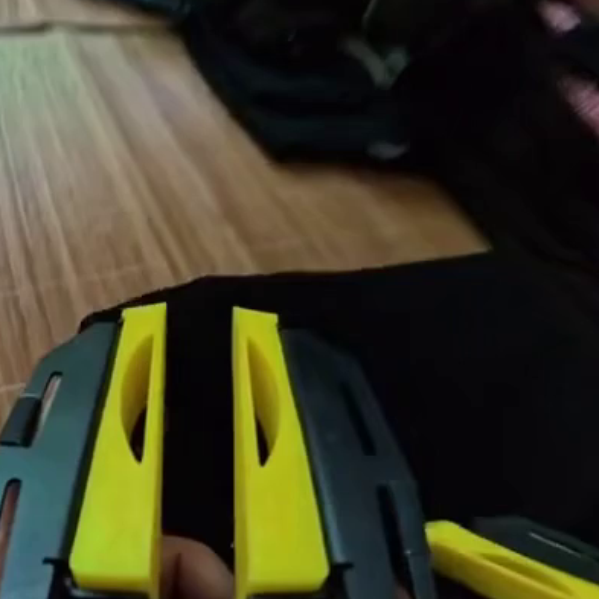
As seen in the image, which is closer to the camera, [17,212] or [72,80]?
[17,212]

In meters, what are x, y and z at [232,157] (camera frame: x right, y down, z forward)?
(-0.063, -0.142, 0.415)

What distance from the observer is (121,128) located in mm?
373

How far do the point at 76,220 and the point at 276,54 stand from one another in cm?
39.9

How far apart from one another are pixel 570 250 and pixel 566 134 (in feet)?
0.507

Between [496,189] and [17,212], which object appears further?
[496,189]

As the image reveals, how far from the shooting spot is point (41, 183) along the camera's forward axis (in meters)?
0.294

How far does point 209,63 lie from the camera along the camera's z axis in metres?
0.509

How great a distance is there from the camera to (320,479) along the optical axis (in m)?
0.077

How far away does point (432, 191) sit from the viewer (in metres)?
0.563

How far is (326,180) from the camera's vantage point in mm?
462

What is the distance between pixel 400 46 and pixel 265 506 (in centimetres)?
58.8

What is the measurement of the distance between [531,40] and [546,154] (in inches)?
6.17

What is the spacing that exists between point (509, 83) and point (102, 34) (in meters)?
0.542

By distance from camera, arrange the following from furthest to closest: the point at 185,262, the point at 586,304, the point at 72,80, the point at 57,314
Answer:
the point at 586,304
the point at 72,80
the point at 185,262
the point at 57,314

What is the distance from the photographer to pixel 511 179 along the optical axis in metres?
0.532

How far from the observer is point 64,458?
68mm

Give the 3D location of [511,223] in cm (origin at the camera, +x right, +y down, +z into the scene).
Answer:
(27.8, -9.8, 53.3)

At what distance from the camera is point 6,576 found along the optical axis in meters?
0.047

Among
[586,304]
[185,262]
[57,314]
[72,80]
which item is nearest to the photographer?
[57,314]

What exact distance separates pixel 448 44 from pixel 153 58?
363 millimetres

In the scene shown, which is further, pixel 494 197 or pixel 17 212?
pixel 494 197

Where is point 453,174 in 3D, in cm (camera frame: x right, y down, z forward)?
(20.7, -16.3, 55.1)
